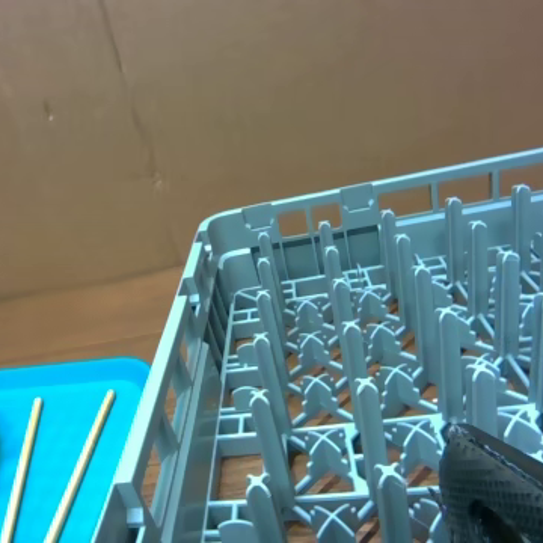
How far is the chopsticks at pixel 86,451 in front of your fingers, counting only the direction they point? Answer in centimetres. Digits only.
20.3
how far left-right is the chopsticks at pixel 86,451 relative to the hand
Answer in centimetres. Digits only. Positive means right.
-9.0
